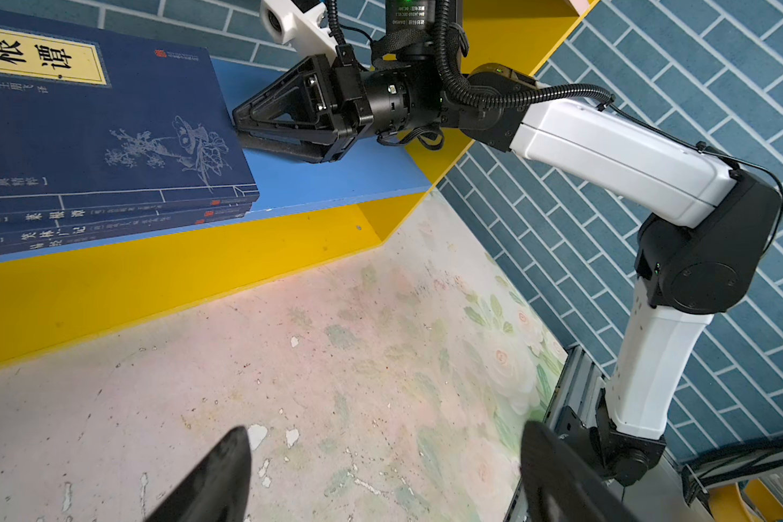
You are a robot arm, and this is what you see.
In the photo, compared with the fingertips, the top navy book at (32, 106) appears higher.
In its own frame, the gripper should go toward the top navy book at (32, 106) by 202 mm left and 55 mm up.
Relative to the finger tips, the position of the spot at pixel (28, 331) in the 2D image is higher.
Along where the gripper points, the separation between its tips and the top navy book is 159 mm.
